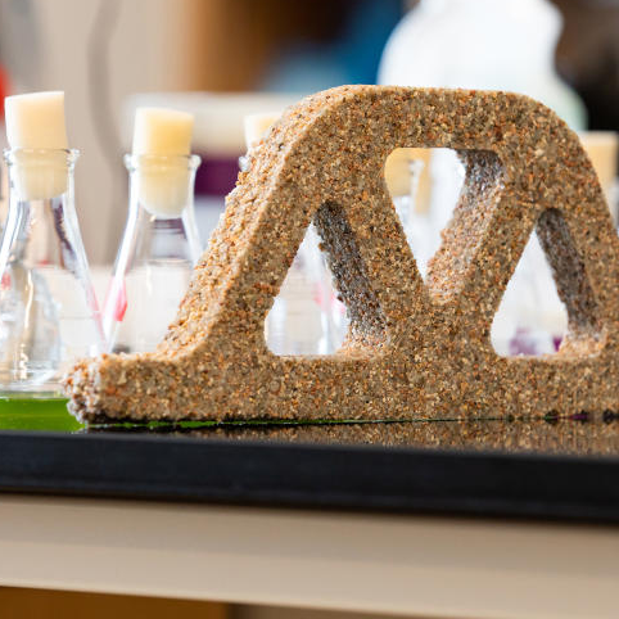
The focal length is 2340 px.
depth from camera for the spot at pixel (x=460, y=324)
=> 34.3 inches
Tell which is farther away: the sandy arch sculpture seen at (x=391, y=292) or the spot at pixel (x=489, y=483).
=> the sandy arch sculpture seen at (x=391, y=292)
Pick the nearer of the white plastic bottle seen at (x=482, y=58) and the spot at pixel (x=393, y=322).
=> the spot at pixel (x=393, y=322)
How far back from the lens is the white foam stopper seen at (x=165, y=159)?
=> 36.1 inches
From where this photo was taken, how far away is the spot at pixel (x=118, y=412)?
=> 31.9 inches
